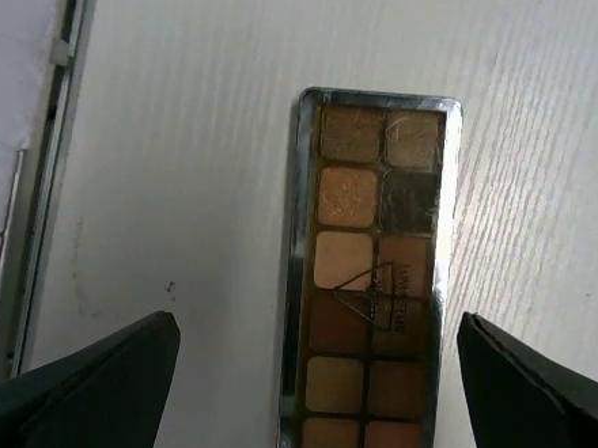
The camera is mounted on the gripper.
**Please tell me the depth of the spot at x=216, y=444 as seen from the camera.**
7.2 in

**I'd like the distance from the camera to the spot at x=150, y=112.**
7.3 in

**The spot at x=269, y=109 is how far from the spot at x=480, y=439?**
4.8 in

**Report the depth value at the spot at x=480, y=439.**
4.9 in

